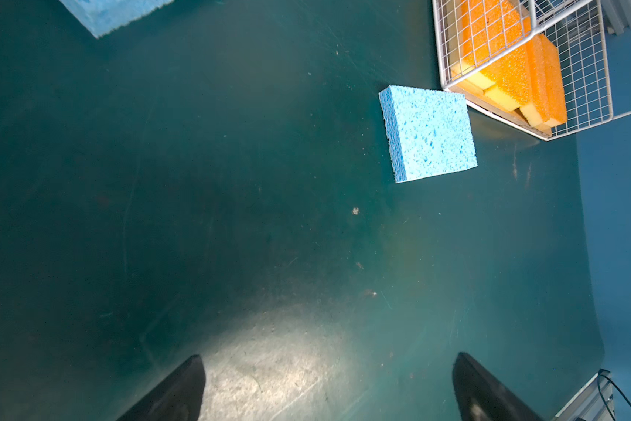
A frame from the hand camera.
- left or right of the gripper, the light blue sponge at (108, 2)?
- Left, judging by the image.
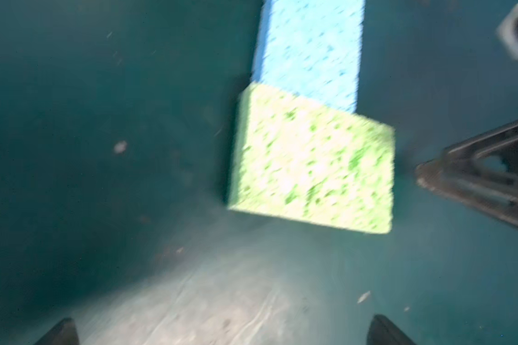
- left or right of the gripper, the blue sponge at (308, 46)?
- Right, judging by the image.
